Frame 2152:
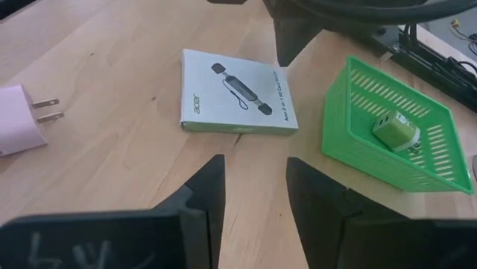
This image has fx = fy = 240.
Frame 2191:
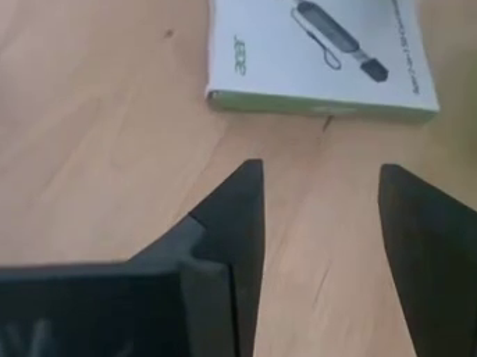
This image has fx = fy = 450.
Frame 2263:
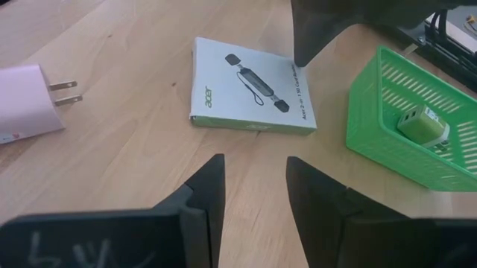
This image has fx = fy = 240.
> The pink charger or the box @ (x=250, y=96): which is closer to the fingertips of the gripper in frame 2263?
The box
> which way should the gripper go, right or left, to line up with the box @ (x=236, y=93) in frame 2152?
Left
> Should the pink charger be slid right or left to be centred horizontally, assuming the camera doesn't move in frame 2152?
Right
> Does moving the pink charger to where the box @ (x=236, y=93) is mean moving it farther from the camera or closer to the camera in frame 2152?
Farther
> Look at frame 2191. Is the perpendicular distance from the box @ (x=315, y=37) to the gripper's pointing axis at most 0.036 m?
Yep
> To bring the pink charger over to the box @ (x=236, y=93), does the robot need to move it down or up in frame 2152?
Up
